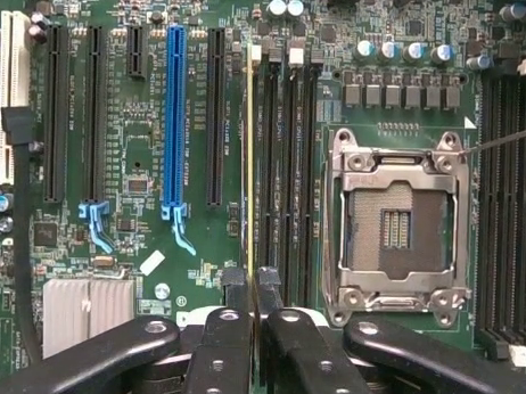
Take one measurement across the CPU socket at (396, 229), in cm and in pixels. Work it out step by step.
Physical size ≈ 8.3 cm
Edge pixels: (396, 149), (396, 311)
Size in pixels = 311 - 149 = 162 px
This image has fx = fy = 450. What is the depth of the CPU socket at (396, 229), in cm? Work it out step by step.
Distance from the camera = focal length · physical size / size in pixels = 450 · 8.3 / 162 = 23.1 cm
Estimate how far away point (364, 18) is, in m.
0.234
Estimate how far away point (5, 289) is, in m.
0.234
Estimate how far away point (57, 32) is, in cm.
22.6
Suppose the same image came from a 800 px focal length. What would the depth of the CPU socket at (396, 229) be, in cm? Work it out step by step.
Distance from the camera = focal length · physical size / size in pixels = 800 · 8.3 / 162 = 41.0 cm
